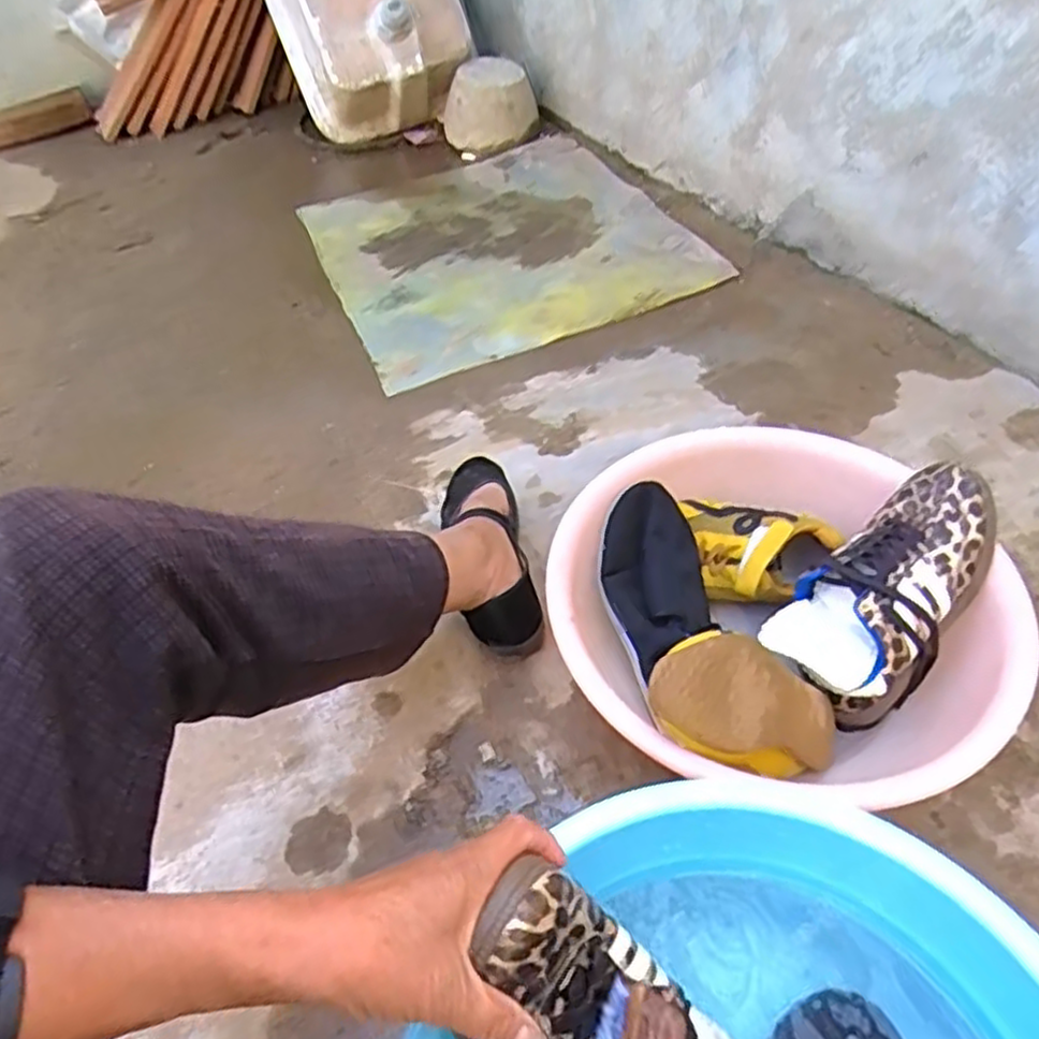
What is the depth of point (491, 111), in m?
1.48
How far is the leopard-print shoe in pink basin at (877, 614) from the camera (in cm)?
65.6
